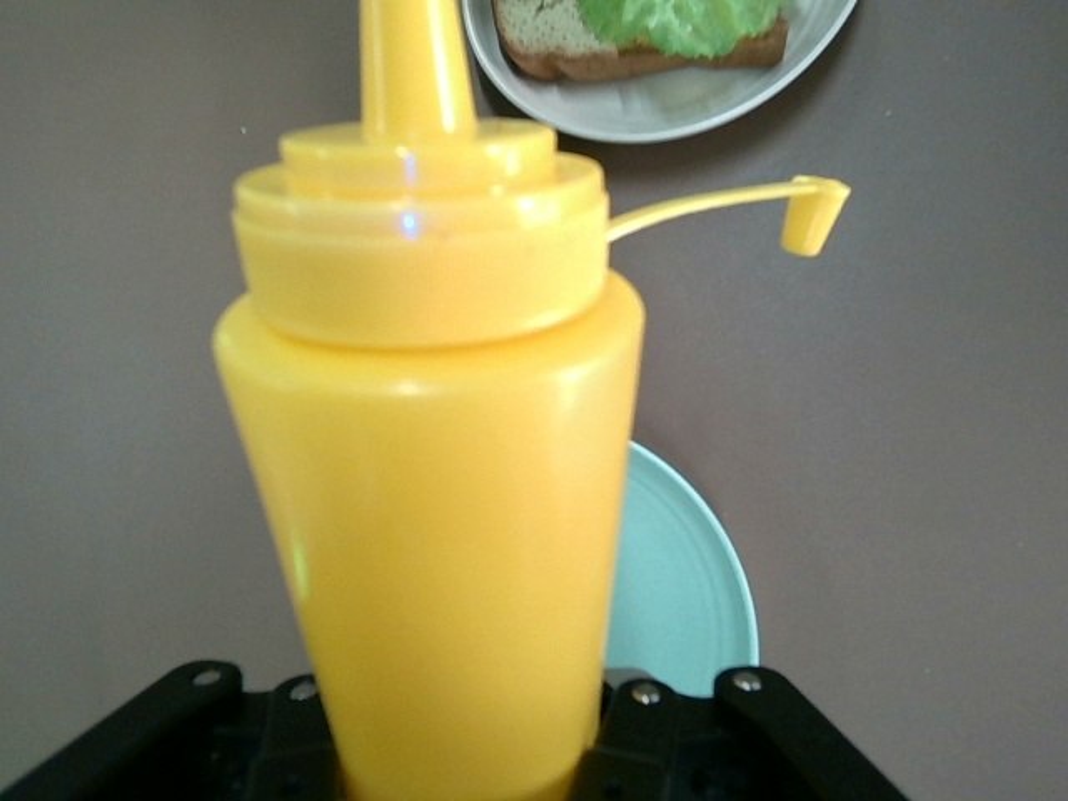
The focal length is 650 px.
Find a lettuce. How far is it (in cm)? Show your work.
Position in the image: (691, 29)
Opposite edges: (589, 29), (765, 29)
Apparent size = 765 - 589 = 176 px
Real size ≈ 8.2 cm
Depth = focal length * real size / apparent size = 650 * 8.2 / 176 = 30.3 cm
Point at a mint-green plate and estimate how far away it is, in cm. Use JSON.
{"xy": [685, 618], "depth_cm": 28.7}
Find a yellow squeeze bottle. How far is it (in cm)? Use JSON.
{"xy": [428, 351], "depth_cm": 5.9}
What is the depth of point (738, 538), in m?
0.29
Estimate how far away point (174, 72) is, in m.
0.42
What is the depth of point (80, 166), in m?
0.43
